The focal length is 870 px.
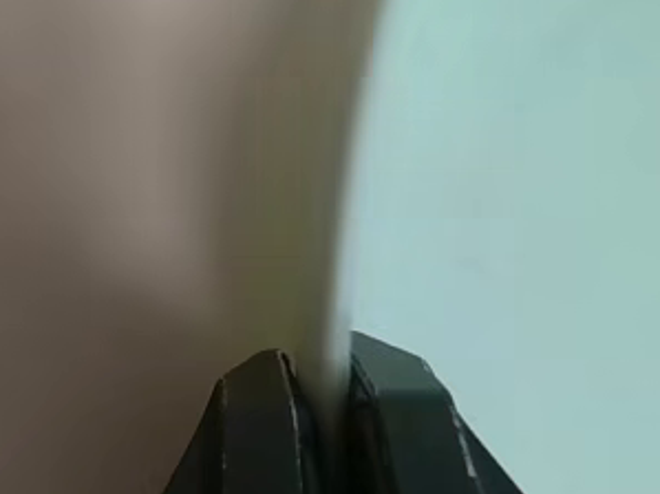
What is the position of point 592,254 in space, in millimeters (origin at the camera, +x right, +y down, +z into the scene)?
(36, 1, 127)

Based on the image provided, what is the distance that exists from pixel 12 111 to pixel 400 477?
6.1cm

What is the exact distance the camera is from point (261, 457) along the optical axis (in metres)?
0.070

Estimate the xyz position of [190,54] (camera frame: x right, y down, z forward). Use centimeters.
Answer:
(-1.7, -2.3, 10.7)

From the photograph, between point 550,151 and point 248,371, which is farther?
point 550,151

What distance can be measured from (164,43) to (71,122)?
1.5 centimetres

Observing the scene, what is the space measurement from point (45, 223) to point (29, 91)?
0.016 metres

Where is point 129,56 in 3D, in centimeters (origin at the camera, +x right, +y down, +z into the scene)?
(-2.4, -2.3, 10.5)

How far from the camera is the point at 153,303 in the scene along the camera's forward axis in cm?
10.4

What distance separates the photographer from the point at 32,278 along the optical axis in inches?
3.72

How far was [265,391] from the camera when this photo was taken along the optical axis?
0.077 metres

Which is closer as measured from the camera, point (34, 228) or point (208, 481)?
point (208, 481)

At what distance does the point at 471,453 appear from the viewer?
0.074 meters

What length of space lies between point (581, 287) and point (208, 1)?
0.063m

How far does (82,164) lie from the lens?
0.102 meters

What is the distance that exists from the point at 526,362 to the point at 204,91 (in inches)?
2.16

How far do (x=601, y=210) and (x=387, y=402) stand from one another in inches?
2.52

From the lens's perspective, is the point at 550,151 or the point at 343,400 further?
the point at 550,151

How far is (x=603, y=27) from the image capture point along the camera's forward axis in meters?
0.128

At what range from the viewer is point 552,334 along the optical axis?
0.122m

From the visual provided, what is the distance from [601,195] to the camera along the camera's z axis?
12.8cm
